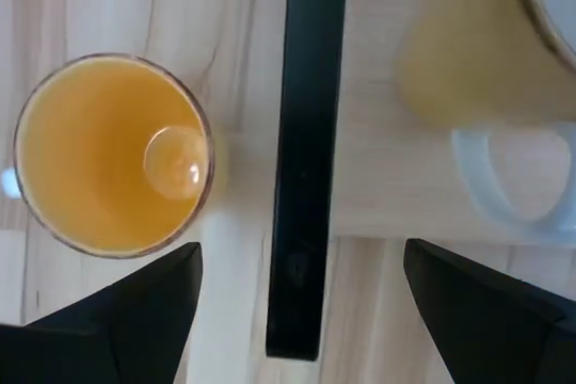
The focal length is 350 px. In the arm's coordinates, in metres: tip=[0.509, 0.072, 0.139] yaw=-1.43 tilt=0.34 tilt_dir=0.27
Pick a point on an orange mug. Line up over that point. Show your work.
Orange mug: pixel (112, 155)
Going straight down, the gripper lands at: (294, 220)
Error right in the image ≈ -0.101 m
Error up in the image ≈ 0.041 m
Image right, in the arm's axes = (cos(yaw), sin(yaw)) = (cos(-1.43), sin(-1.43)) = (0.140, -0.990)
Image up, in the arm's axes = (-sin(yaw), cos(yaw)) = (0.990, 0.140)
Move = error right × image right + error up × image up = -0.101 × (0.140, -0.990) + 0.041 × (0.990, 0.140) = (0.026, 0.106) m
Target = tip + move = (0.509, 0.072) + (0.026, 0.106) = (0.535, 0.178) m
Distance to move = √(0.026² + 0.106²) = 0.109 m
Lined up to begin with (within 0.02 m)? 0.109 ≥ 0.02, so no
